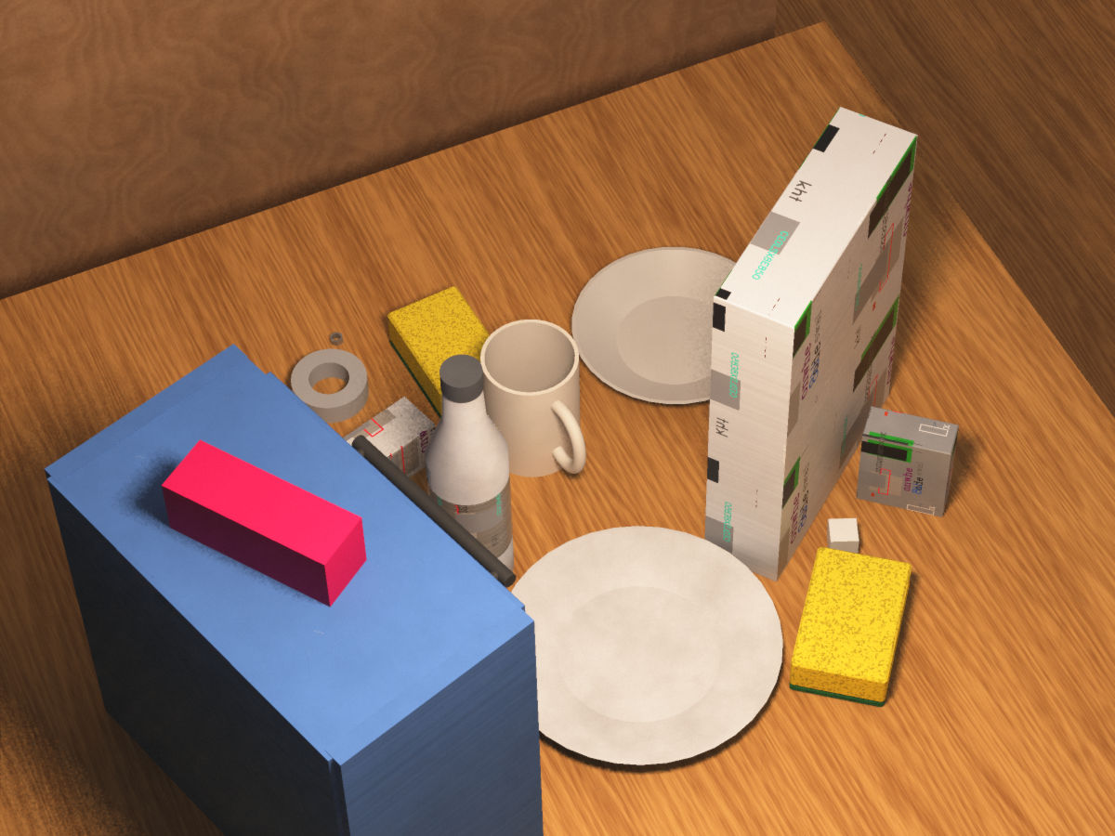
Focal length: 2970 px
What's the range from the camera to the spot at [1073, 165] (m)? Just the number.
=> 3.48
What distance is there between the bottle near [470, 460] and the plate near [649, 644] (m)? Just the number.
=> 0.21
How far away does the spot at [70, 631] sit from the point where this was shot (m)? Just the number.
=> 2.21
